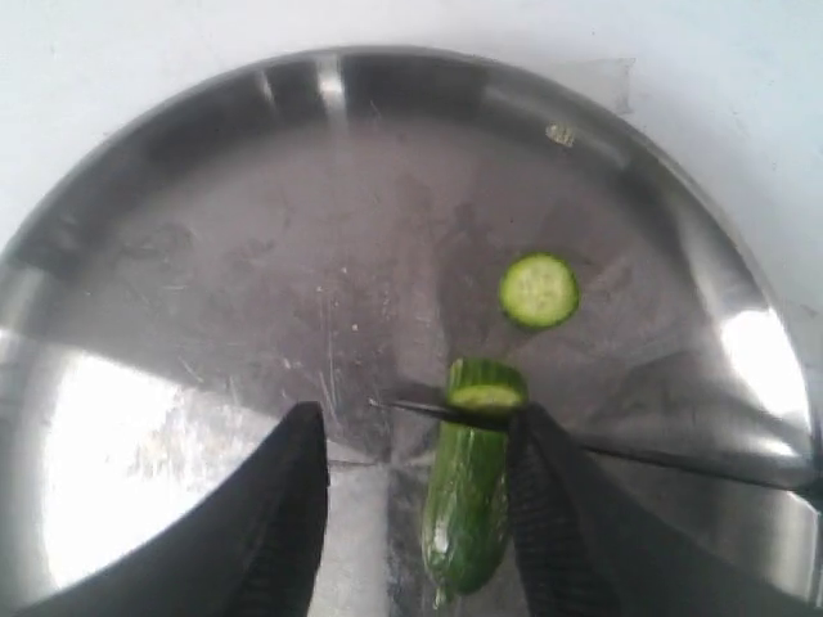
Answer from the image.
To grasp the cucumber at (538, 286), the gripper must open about 1 inch.
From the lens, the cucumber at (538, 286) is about 8 inches away.
